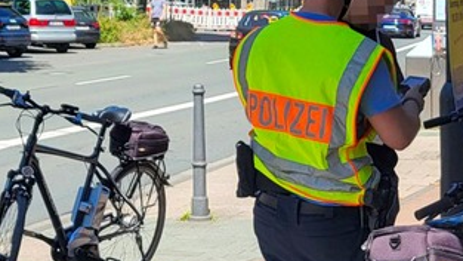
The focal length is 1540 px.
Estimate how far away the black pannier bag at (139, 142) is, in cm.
890.6
